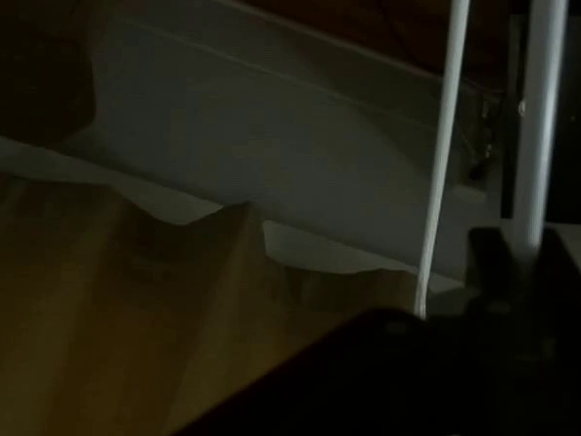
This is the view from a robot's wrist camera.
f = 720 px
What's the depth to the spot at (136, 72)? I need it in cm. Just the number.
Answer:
157
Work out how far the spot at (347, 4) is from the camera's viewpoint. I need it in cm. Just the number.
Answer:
165
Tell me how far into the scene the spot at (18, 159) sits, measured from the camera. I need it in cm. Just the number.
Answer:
131
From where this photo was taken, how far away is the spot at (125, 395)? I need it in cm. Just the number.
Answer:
111
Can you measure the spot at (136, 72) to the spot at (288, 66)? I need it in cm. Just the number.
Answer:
34
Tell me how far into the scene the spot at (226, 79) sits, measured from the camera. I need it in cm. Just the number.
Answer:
161
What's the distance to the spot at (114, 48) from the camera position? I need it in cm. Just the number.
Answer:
159
